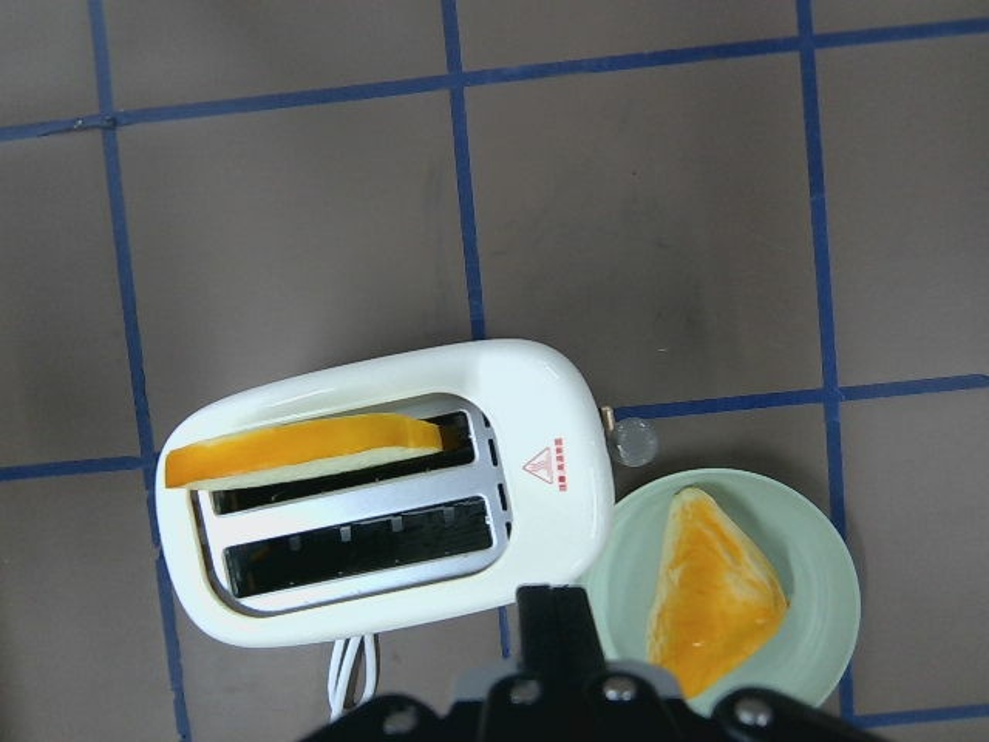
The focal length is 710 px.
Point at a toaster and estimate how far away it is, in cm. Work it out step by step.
Location: (435, 537)
Endpoints: (161, 538), (606, 449)
Size in the image = √((606 - 161)² + (538 - 449)²) = 454 px
Actual size ≈ 22.1 cm
Depth = focal length · actual size / size in the image = 710 · 22.1 / 454 = 34.6 cm
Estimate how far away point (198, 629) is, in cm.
52.5
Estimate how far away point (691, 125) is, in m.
0.488
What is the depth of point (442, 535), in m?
0.374
